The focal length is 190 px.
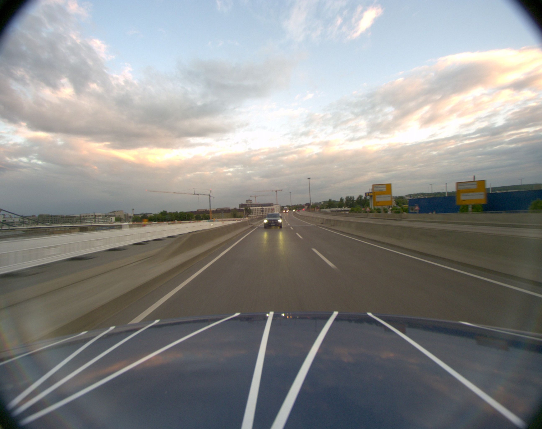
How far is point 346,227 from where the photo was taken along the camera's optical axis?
1529cm

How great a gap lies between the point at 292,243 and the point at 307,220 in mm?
22738

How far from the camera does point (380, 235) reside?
10.3 m

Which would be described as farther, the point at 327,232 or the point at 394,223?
the point at 394,223

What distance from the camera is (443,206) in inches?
2409

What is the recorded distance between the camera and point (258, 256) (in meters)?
7.50

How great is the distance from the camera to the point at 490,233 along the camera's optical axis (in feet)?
33.6

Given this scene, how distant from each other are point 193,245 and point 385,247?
8262 millimetres

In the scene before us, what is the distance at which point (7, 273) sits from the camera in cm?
548

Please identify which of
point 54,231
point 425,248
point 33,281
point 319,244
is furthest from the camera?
point 54,231

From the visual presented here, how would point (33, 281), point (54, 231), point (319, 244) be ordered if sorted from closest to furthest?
point (33, 281) < point (319, 244) < point (54, 231)

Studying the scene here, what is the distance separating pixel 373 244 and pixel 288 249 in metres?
4.32

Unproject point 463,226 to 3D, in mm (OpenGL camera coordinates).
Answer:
(14700, -748, -14629)

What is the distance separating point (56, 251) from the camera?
694 centimetres

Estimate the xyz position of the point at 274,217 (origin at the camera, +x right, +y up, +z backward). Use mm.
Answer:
(254, -150, -21419)

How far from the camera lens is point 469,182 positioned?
2869cm

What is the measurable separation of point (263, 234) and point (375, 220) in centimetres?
1807

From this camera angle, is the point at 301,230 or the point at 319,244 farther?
the point at 301,230

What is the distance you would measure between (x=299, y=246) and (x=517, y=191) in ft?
210

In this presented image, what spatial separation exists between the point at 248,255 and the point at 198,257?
6.43ft

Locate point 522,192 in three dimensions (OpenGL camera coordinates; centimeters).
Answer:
(5543, 535, -4209)

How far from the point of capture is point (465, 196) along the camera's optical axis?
29.0 meters

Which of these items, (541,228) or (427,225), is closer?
(541,228)
